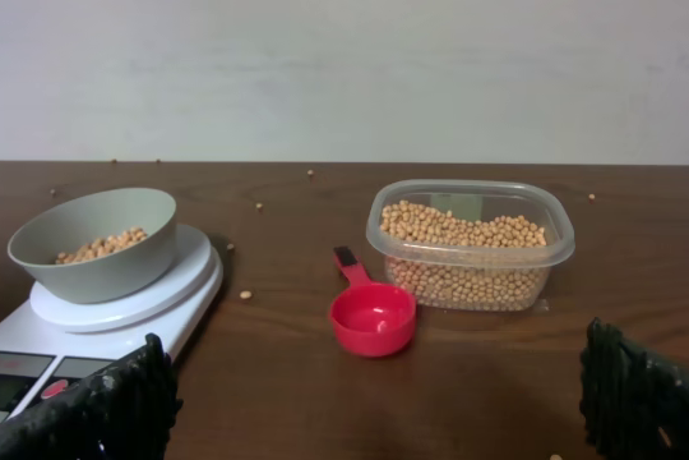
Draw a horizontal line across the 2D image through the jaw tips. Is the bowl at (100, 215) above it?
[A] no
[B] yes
[B]
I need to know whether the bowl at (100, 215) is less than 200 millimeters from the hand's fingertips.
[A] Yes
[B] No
[B]
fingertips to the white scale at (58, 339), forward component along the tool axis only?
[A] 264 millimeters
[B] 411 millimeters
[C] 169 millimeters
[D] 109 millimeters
[C]
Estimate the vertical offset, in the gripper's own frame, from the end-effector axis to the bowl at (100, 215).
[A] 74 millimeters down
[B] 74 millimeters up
[A]
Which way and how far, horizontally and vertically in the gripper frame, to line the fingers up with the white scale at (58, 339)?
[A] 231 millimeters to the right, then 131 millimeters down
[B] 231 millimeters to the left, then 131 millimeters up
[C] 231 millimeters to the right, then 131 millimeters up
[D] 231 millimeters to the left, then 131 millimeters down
[D]
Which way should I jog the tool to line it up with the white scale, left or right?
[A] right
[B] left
[B]
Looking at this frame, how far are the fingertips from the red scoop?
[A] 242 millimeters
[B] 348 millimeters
[A]
